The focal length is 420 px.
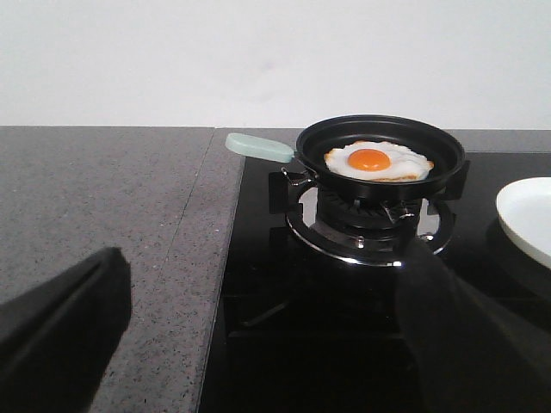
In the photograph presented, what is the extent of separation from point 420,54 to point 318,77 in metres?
0.158

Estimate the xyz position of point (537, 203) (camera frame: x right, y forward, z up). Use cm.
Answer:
(29.1, 47.4, -1.8)

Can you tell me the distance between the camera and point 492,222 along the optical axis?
467mm

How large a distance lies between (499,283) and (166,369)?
11.51 inches

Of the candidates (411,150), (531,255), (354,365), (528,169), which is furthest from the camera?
(528,169)

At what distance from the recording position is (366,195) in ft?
1.233

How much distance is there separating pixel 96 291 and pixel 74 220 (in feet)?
1.394

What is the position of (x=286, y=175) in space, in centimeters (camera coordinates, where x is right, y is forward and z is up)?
(1.0, 42.6, 1.2)

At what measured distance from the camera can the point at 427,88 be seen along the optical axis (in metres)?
0.677

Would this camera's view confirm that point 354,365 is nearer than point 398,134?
Yes

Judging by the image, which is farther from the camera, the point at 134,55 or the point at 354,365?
the point at 134,55

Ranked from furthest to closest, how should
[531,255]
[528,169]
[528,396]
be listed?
[528,169], [531,255], [528,396]

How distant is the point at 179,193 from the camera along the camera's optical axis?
52.4cm

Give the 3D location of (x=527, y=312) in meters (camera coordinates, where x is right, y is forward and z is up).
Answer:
(0.206, 0.350, -0.103)

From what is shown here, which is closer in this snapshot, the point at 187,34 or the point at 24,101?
the point at 187,34

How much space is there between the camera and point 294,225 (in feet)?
1.437

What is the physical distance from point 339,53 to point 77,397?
63.3 cm

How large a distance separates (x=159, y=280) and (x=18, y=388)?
1.084ft

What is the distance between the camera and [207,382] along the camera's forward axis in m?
0.293

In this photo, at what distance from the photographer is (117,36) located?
63.7cm

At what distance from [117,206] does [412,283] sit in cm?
44.9

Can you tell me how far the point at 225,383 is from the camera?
0.292 metres

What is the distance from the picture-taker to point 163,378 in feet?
0.985
